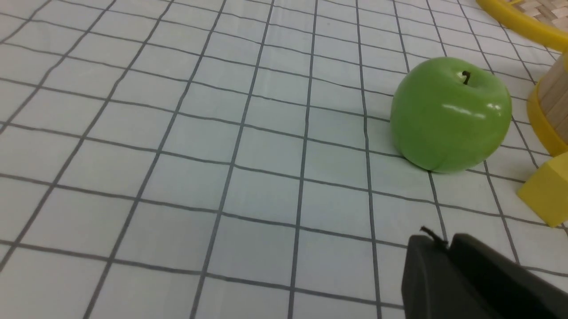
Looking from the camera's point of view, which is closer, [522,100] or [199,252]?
[199,252]

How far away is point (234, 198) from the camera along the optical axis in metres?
0.249

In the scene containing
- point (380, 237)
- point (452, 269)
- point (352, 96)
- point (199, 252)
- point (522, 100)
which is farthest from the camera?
point (522, 100)

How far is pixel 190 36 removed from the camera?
358 mm

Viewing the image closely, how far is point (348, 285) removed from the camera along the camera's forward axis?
0.738ft

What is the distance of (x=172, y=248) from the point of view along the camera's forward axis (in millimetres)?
220

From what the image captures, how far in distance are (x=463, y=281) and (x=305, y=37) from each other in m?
0.343

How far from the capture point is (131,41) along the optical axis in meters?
0.335

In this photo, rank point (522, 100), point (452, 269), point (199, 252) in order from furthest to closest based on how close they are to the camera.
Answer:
1. point (522, 100)
2. point (199, 252)
3. point (452, 269)

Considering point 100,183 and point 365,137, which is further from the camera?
point 365,137

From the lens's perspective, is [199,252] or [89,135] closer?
[199,252]

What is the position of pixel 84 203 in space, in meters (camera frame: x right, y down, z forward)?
(-0.115, 0.022, 0.229)

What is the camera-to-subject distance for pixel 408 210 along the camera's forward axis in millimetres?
270

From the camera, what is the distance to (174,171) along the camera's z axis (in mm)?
254

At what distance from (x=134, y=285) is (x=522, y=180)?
0.946 feet

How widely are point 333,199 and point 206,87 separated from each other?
136 millimetres

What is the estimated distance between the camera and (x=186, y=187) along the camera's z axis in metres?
0.248

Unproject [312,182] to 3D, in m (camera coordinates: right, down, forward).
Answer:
(0.018, 0.012, 0.270)

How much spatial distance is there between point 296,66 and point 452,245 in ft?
0.915

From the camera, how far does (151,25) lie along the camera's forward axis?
0.357m

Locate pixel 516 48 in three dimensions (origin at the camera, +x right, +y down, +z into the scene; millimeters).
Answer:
(271, -137, 474)

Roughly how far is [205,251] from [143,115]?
0.380ft

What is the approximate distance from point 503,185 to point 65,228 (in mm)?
298
